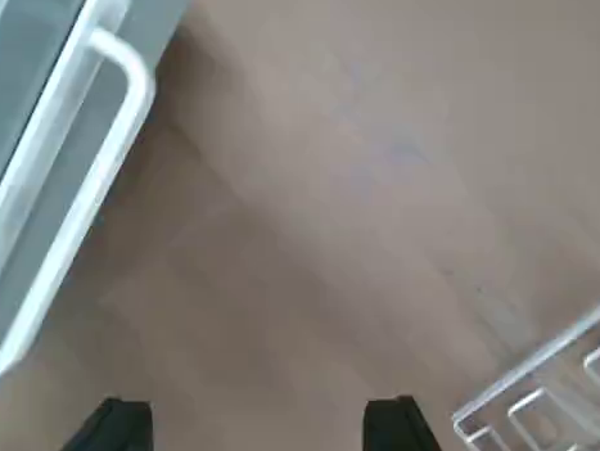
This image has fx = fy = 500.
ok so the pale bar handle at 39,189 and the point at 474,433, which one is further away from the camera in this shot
point at 474,433
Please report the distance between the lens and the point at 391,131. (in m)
0.453
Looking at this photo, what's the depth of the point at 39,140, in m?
0.202
